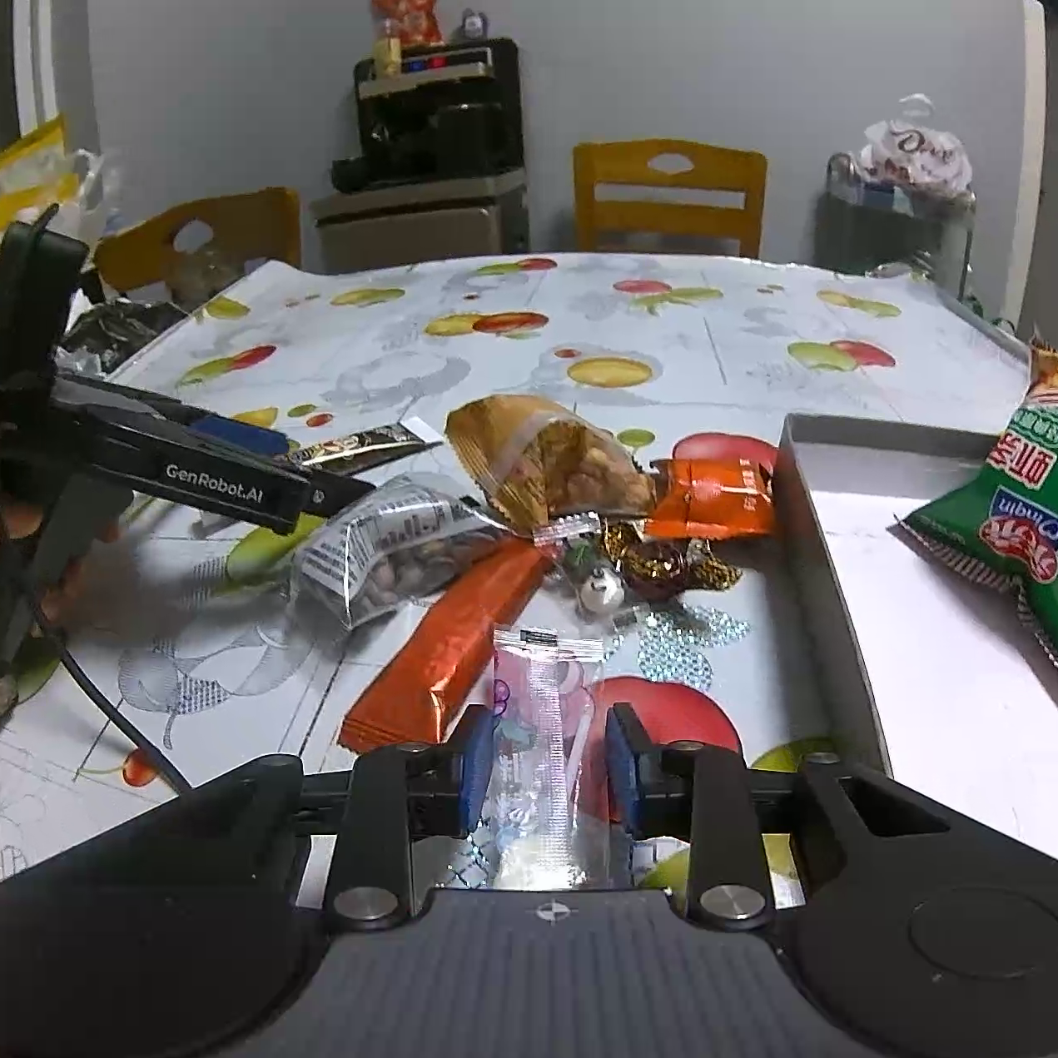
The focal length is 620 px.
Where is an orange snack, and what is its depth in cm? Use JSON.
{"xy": [415, 697], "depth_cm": 17.7}
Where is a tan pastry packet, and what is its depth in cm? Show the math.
Location: (540, 464)
Opposite edges: (498, 508), (592, 425)
Size in pixels = sqrt((592 - 498)^2 + (508 - 425)^2) = 125 px
True size ≈ 4.8 cm
Distance from the camera = focal length * true size / size in pixels = 620 * 4.8 / 125 = 23.8 cm
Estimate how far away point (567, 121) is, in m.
1.193
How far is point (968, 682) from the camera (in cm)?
17.5
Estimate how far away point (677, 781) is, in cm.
9.5
